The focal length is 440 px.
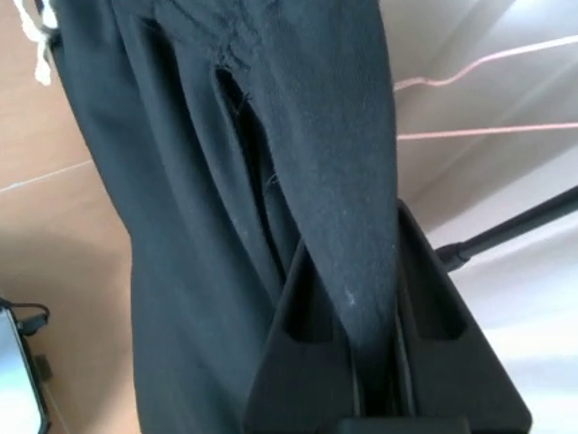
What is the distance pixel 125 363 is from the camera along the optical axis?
3.704ft

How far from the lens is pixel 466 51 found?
68.3 centimetres

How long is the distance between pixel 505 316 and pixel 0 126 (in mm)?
1393

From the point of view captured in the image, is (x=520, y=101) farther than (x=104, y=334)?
No

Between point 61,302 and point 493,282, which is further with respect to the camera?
point 61,302

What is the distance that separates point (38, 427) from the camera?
827 millimetres

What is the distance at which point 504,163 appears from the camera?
717mm

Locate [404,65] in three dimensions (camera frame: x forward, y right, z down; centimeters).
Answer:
(87.6, 24.0, -31.2)

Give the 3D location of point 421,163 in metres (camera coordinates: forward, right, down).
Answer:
(0.941, 0.295, -0.117)

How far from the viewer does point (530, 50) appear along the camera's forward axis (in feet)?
2.009

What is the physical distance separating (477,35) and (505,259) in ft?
1.471

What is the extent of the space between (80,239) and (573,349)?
1.209 m

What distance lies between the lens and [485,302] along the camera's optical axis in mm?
903

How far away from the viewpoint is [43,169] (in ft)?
4.123

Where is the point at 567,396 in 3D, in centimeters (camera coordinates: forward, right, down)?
(80.1, 55.7, 36.0)

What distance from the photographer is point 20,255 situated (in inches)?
45.72

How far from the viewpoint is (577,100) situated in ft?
1.893

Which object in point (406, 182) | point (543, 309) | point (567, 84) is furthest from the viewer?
point (406, 182)

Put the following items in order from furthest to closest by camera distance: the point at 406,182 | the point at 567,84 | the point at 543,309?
the point at 406,182 → the point at 543,309 → the point at 567,84

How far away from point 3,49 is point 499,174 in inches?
56.15

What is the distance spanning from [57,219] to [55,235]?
4.6cm

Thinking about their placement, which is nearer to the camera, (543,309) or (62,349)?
(543,309)

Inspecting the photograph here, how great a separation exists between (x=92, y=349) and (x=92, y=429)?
7.41 inches
